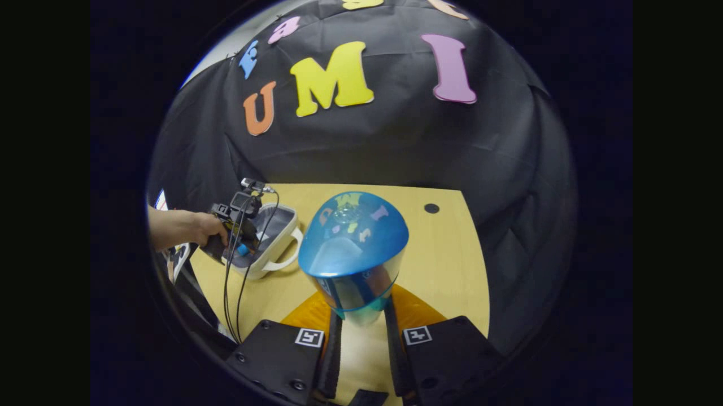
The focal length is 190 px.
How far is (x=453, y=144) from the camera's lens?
56.1 cm

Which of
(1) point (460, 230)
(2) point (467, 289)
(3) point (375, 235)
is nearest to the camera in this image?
(3) point (375, 235)

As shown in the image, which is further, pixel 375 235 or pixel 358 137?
pixel 358 137

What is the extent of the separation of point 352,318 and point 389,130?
0.673 meters

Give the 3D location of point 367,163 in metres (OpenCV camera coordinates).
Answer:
(0.037, -0.260, 0.715)

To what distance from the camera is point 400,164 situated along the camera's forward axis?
2.233 feet

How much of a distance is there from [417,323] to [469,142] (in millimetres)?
702

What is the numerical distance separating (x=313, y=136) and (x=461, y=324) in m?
0.805

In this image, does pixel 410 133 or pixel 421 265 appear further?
pixel 410 133

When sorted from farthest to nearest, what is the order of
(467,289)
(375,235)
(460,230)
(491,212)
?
1. (491,212)
2. (460,230)
3. (467,289)
4. (375,235)

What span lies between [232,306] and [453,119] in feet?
3.157

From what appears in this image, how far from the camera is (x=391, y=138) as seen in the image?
2.025 feet

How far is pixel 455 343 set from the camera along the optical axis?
56 mm

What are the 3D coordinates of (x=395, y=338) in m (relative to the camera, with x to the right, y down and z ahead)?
(0.018, 0.065, 0.072)

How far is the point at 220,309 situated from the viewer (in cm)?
35.5

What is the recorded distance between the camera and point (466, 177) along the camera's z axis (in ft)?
2.064

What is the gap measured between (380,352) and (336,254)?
332 mm

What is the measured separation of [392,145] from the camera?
2.081 feet

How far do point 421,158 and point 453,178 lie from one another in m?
0.158

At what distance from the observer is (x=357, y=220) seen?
0.070m

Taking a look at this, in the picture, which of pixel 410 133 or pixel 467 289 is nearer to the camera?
pixel 467 289

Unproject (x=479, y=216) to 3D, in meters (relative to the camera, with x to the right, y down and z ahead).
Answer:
(0.559, -0.018, 0.727)

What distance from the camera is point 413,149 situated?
2.041ft
